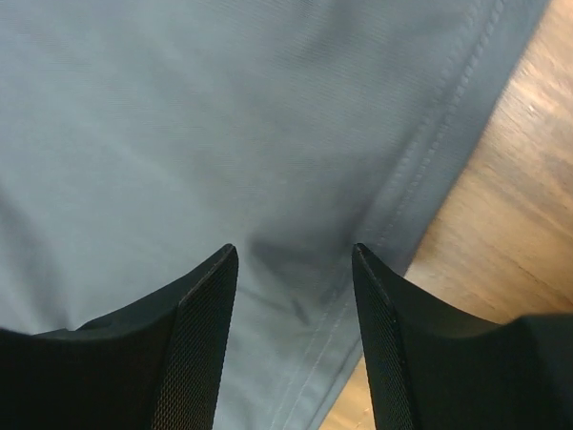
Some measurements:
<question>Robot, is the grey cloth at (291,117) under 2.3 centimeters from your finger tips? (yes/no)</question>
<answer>no</answer>
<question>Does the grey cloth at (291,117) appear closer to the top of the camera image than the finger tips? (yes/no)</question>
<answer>yes</answer>
